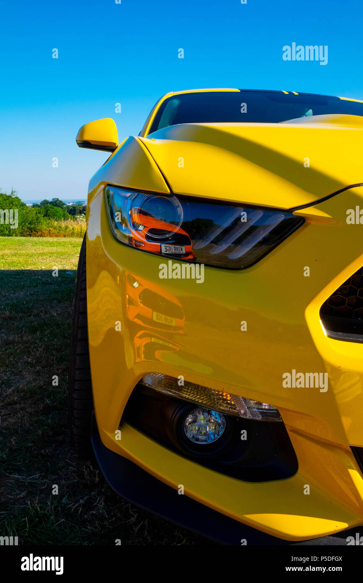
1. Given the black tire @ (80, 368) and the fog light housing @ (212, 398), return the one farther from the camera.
The black tire
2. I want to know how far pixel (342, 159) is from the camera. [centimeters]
Approx. 130.7 centimeters
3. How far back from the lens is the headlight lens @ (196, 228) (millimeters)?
Approx. 1344 millimeters
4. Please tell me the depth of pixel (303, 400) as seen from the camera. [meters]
Approx. 1.215 meters
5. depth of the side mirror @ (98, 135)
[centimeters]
Approx. 238.3 centimeters
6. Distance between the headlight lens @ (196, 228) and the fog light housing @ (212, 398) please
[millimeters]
Approx. 432 millimeters
